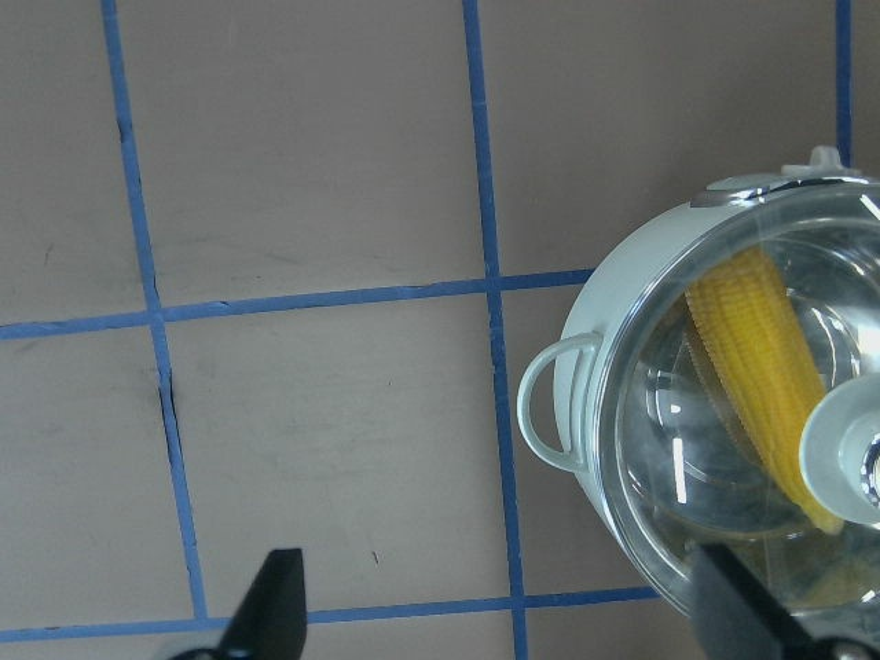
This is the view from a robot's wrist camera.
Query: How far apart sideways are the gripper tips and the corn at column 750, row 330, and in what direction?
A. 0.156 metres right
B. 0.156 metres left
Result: A. 0.156 metres right
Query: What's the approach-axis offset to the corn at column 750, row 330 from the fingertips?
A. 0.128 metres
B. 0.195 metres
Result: B. 0.195 metres
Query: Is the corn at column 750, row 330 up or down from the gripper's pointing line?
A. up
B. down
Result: A. up
